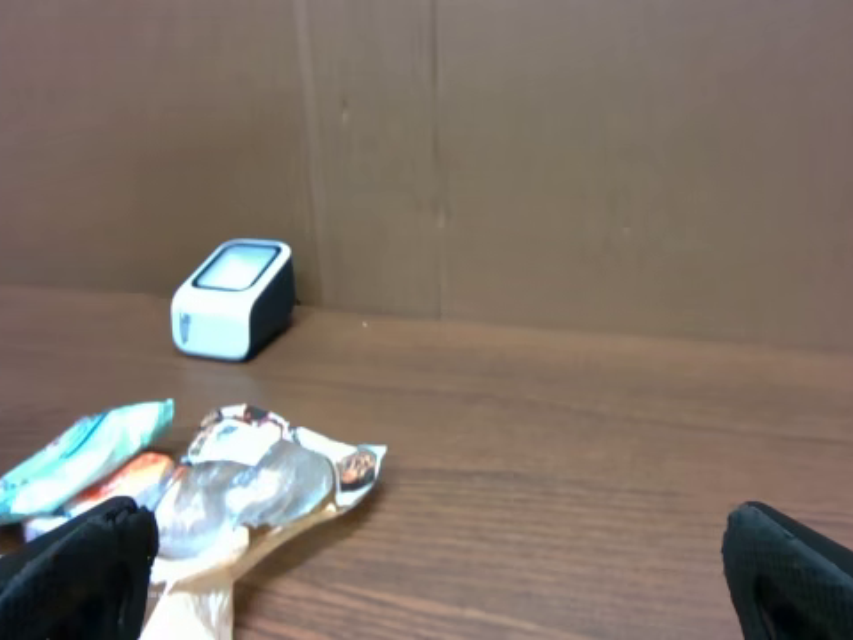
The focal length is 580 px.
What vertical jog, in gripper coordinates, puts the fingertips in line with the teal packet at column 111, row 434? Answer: down by 159 mm
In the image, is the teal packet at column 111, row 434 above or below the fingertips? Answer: above
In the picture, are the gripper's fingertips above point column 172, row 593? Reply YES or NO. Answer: YES
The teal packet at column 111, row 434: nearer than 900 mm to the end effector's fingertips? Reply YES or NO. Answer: YES
